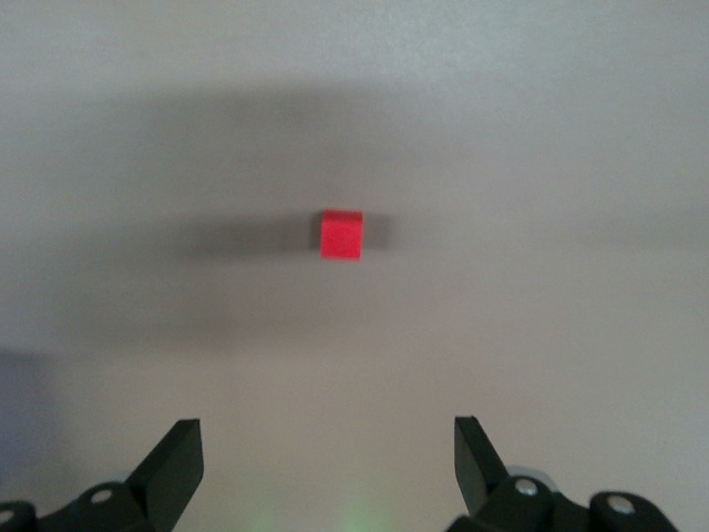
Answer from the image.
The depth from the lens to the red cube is 376 millimeters.
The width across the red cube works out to 36 millimeters.
